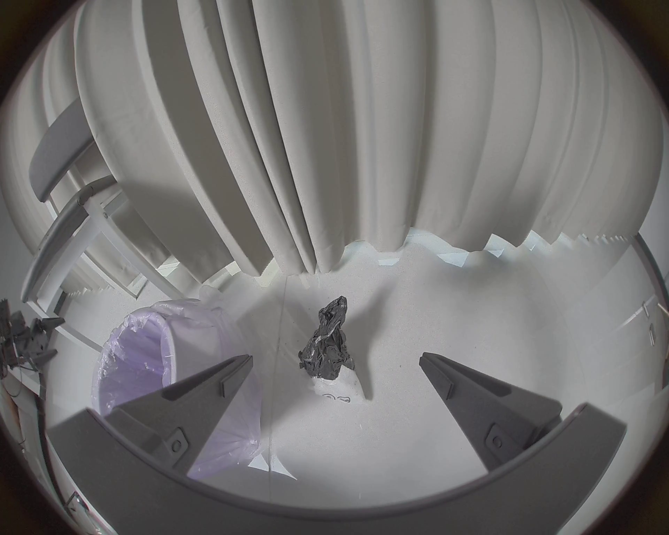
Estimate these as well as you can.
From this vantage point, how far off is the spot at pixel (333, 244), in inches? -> About 16.6 inches
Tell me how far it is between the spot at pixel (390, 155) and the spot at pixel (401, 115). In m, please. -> About 0.076 meters
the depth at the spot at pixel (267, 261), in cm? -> About 50.5 centimeters
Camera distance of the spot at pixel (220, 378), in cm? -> About 6.0 centimeters
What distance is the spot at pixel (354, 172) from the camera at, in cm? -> About 36.2 centimeters
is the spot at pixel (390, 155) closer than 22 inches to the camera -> Yes
